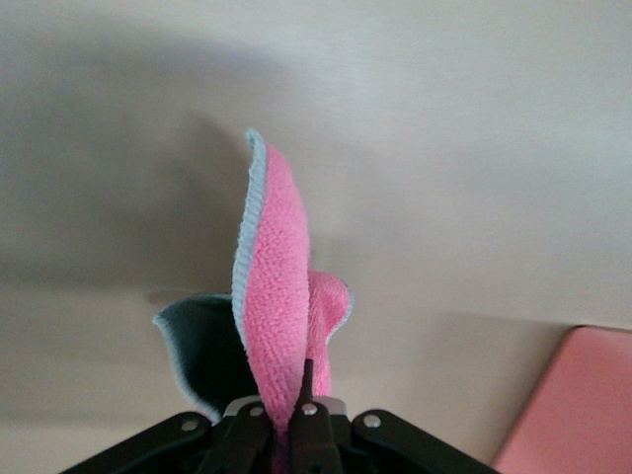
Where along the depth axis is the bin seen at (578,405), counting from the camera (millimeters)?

286 millimeters, roughly.

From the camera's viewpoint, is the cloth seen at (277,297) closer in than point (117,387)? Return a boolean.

True

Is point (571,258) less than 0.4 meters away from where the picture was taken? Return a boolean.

True

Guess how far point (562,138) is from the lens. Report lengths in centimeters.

About 24.5 centimeters from the camera.

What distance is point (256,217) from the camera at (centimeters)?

Point (256,217) sits about 13.3 centimeters away.

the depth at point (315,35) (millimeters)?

The depth is 197 millimeters.

